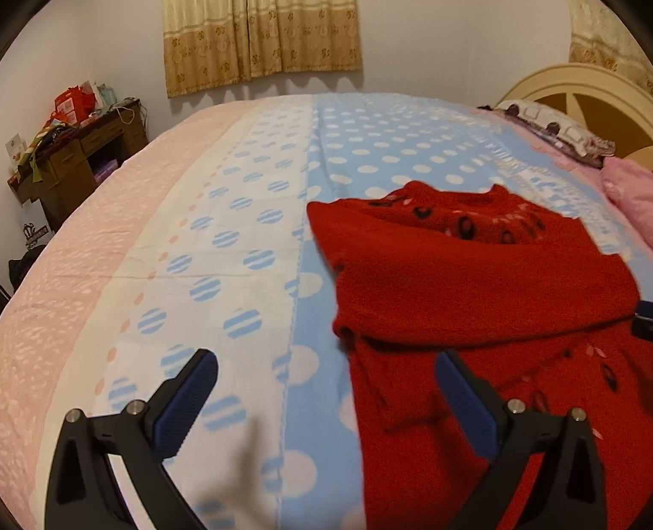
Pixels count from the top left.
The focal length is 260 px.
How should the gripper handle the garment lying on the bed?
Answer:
Pinch an edge of the fabric gently.
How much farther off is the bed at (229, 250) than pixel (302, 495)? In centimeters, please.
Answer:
Approx. 15.3 cm
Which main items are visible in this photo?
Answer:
Bed, red garment, pillows, curtains, wooden desk, gripper jaws.
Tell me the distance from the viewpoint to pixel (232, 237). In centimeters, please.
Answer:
Approx. 26.8 cm
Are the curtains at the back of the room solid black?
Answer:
No, they are cream and tan with a pattern.
